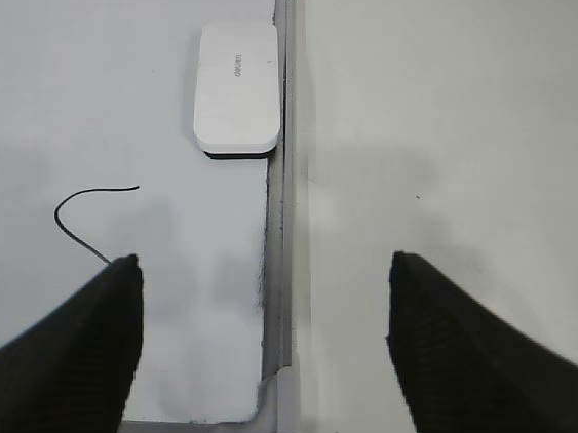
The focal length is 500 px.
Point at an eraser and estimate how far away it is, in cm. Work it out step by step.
Position in the image: (238, 100)
Edge pixels: (196, 83), (279, 83)
Span in pixels = 279 - 196 = 83 px
Physical span ≈ 6.1 cm
Depth = focal length · physical span / span in pixels = 500 · 6.1 / 83 = 36.7 cm
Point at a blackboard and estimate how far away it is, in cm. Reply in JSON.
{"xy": [92, 77], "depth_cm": 41.0}
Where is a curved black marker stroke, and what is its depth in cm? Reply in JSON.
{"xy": [56, 211], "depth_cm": 33.6}
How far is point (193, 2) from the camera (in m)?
0.469
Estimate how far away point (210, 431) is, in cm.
25.7
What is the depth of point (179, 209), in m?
0.339
